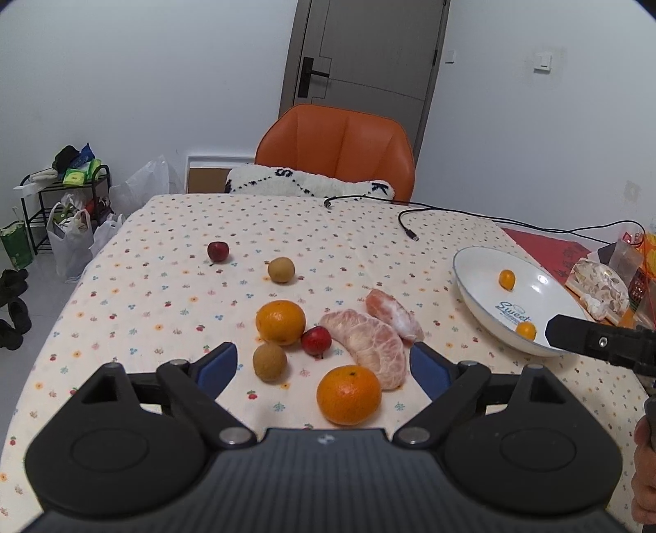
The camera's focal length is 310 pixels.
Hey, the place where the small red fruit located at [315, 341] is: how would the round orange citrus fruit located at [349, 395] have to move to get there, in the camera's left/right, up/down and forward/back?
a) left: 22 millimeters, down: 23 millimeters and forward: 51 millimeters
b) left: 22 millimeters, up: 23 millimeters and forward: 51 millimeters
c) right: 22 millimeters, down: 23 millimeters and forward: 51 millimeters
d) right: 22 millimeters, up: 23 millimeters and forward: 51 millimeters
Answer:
b
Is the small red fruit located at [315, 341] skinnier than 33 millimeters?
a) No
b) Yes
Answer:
b
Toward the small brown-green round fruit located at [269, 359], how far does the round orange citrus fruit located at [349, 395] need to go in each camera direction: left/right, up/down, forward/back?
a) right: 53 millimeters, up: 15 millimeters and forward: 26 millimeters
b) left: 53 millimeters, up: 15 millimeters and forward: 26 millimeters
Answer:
b
